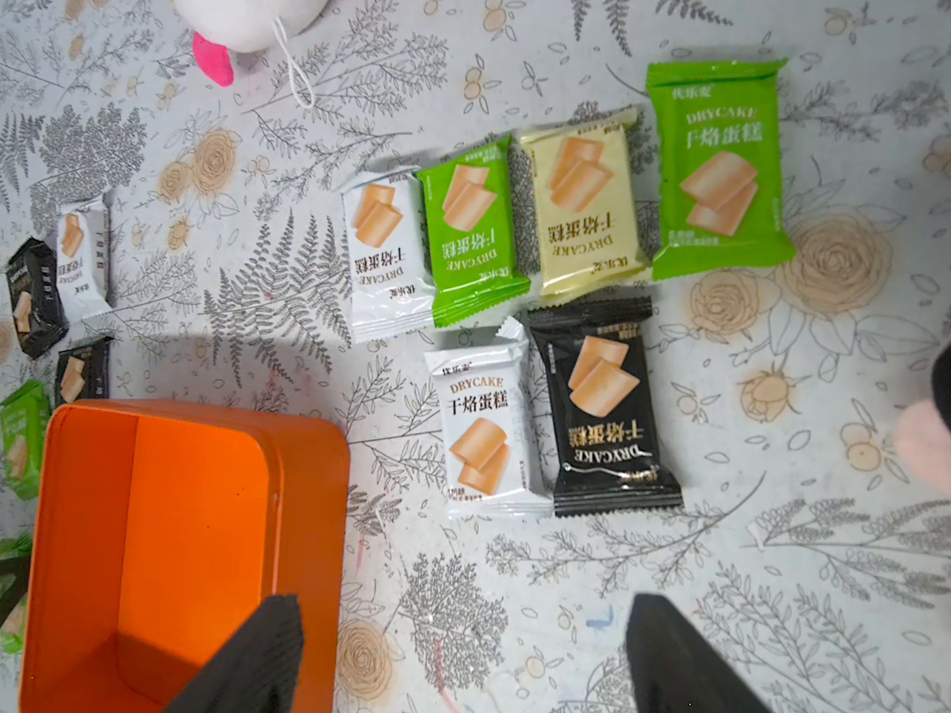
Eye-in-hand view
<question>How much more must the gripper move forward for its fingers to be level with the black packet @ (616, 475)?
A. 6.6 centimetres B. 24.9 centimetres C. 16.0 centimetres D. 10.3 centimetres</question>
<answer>D.</answer>
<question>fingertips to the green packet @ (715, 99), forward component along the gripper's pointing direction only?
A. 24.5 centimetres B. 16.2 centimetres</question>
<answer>B.</answer>
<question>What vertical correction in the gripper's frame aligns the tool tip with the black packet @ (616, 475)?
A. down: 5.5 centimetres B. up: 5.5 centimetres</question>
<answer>A.</answer>
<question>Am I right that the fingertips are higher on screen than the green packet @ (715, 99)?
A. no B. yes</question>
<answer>A.</answer>
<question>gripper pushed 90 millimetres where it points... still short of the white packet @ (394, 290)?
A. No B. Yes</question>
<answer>B.</answer>
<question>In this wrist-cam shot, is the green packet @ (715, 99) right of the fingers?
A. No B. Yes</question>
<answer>B.</answer>
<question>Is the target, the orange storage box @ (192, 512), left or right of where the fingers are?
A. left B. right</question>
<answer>A.</answer>
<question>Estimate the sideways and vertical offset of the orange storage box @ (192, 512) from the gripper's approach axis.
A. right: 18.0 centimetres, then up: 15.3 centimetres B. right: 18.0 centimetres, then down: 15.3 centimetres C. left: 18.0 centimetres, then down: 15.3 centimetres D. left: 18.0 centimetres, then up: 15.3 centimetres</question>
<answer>C.</answer>
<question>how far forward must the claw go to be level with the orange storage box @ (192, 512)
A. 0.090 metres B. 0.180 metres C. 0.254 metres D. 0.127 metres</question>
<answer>B.</answer>
